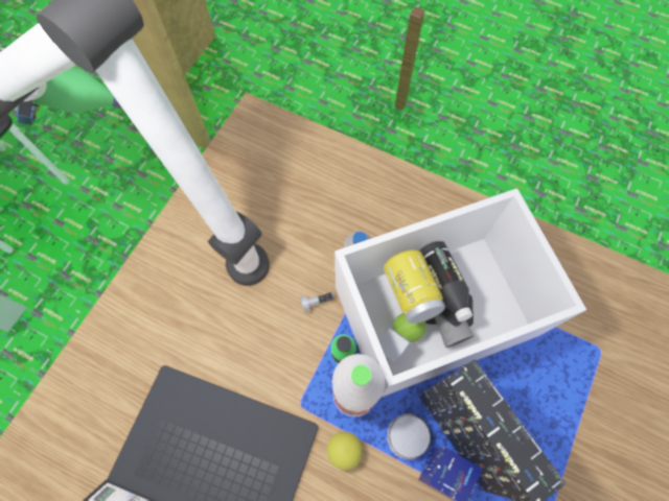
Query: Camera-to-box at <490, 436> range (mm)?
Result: Approximately 750 mm.
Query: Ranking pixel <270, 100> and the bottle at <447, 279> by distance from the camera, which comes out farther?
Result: Pixel <270, 100>.
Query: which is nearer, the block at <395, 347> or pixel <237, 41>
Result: The block at <395, 347>.
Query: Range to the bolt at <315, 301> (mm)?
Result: Approximately 1094 mm.
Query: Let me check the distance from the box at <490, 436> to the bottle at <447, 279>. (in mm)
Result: Approximately 332 mm.
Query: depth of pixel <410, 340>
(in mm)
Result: Approximately 1038 mm.
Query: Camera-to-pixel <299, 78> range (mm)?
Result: Approximately 2488 mm.
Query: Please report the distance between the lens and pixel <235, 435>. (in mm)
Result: Approximately 1008 mm.
